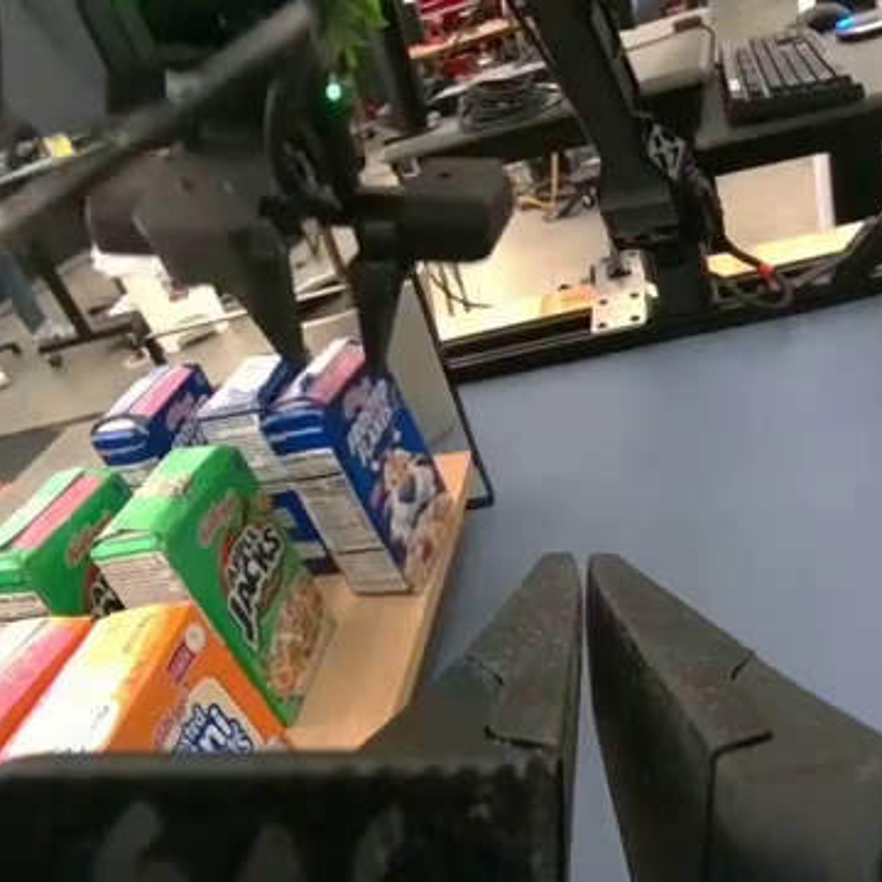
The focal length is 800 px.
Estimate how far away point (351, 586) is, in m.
0.45
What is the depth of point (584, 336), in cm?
71.5
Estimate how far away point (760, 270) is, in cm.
68.7
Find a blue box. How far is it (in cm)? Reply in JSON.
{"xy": [346, 442], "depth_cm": 40.4}
